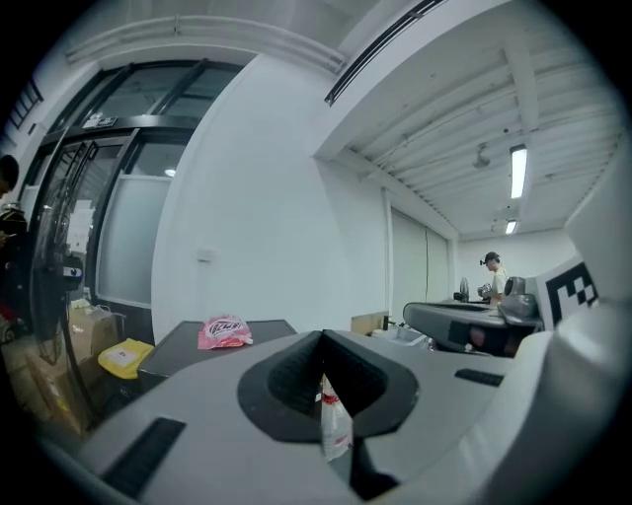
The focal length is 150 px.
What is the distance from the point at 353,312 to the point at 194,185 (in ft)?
5.917

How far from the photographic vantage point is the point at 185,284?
0.810 m

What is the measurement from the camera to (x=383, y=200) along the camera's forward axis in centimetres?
189.8

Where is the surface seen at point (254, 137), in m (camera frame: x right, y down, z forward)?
(-0.595, -1.089, 1.115)

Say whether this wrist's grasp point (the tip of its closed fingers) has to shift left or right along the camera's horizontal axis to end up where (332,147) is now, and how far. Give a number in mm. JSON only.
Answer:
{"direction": "right", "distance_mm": 130}

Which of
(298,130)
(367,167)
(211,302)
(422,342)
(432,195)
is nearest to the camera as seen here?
(211,302)

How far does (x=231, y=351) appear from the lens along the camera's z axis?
0.436 metres

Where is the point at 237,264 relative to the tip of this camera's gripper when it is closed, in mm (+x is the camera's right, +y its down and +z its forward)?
(-592, 24, 890)

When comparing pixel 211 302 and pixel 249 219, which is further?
pixel 249 219

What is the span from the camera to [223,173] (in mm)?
984

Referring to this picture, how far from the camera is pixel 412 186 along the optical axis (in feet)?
6.875

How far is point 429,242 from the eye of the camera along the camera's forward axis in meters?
2.890

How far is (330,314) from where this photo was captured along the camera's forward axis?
4.344 ft

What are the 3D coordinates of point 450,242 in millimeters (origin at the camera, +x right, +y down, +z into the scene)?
(3857, -352, 3493)

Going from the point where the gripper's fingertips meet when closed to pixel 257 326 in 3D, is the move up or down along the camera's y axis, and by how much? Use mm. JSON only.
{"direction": "down", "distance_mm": 332}

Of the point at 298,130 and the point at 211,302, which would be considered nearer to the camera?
the point at 211,302

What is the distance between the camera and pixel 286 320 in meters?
1.131

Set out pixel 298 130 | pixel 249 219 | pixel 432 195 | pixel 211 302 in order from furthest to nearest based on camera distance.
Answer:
pixel 432 195 > pixel 298 130 > pixel 249 219 > pixel 211 302

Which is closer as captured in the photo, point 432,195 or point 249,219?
point 249,219

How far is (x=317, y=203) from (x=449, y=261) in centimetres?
438.6

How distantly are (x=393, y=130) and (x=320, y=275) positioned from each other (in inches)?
66.46

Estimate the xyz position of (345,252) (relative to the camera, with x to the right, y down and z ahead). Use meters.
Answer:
(0.269, -0.022, 1.473)

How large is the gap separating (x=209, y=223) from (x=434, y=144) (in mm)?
2354

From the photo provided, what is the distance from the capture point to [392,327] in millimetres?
1548

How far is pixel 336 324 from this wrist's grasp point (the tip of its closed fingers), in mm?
1393

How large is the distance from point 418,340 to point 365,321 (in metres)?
0.568

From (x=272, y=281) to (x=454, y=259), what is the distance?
4813 mm
